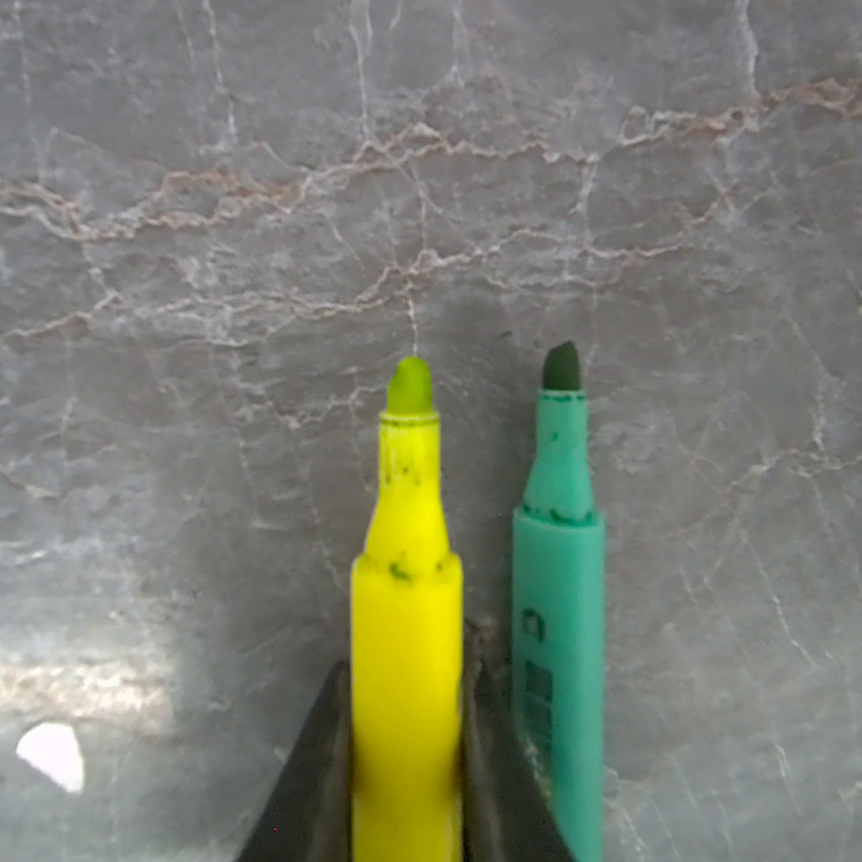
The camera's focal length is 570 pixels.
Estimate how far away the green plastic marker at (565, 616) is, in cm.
8.8
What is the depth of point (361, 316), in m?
0.094
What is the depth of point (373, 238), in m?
0.094
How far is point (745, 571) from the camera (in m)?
0.108
